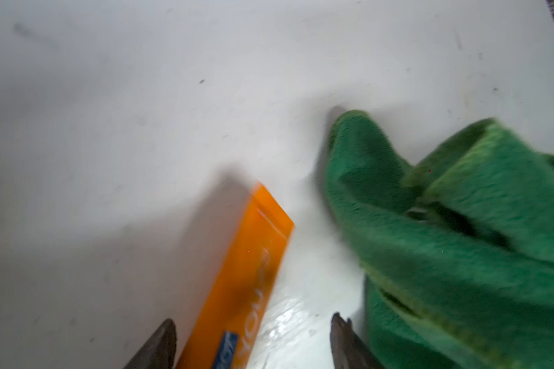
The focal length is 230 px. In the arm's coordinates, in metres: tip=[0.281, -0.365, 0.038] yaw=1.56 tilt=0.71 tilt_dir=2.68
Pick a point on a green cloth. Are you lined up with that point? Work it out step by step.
Green cloth: pixel (455, 263)
Spot straight below the gripper: (246, 322)
Error right in the picture ≈ 0.067 m
Error up in the picture ≈ 0.026 m
Picture right, in the arm's axes = (cos(yaw), sin(yaw)) = (cos(1.56), sin(1.56)) = (0.011, 1.000)
Picture up, in the arm's axes = (-sin(yaw), cos(yaw)) = (-1.000, 0.011)
Move = error right × picture right + error up × picture up = 0.067 × (0.011, 1.000) + 0.026 × (-1.000, 0.011) = (-0.025, 0.067) m
Target = tip + move = (0.281, -0.365) + (-0.025, 0.067) = (0.256, -0.298) m
Length of the move = √((-0.025)² + 0.067²) = 0.072 m
Lined up (within 0.02 m)? 0.072 ≥ 0.02, so no
